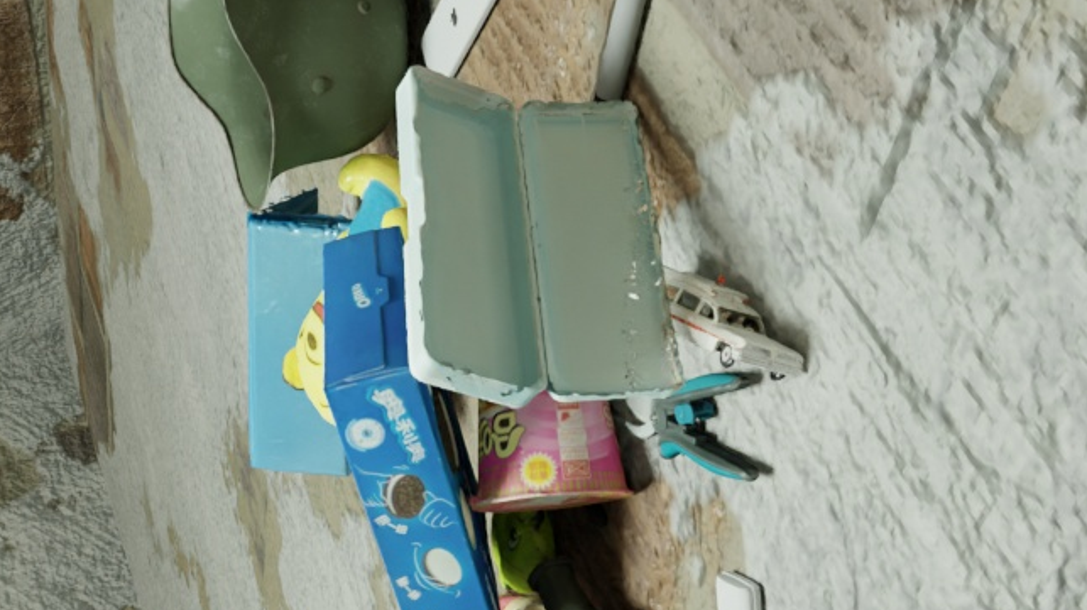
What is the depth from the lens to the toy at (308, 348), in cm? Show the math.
Edges: (388, 155), (313, 408)
True size across the view ≈ 19.7 cm
Size in the image = √((388 − 313)² + (408 − 155)²) = 264 px
Focal length ≈ 1550 px
Depth = focal length × true size / size in the image = 1550 × 19.7 / 264 = 115.7 cm
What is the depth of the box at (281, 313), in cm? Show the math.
Edges: (305, 190), (301, 474)
True size across the view ≈ 24.1 cm
Size in the image = √((305 − 301)² + (474 − 190)²) = 284 px
Depth = focal length × true size / size in the image = 1550 × 24.1 / 284 = 131.5 cm
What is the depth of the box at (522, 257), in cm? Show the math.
Edges: (501, 95), (501, 404)
True size across the view ≈ 15.5 cm
Size in the image = 404 − 95 = 309 px
Depth = focal length × true size / size in the image = 1550 × 15.5 / 309 = 77.8 cm
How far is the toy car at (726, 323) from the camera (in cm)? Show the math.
Edges: (679, 357), (805, 357)
True size across the view ≈ 6.2 cm
Size in the image = 805 − 679 = 126 px
Depth = focal length × true size / size in the image = 1550 × 6.2 / 126 = 76.3 cm
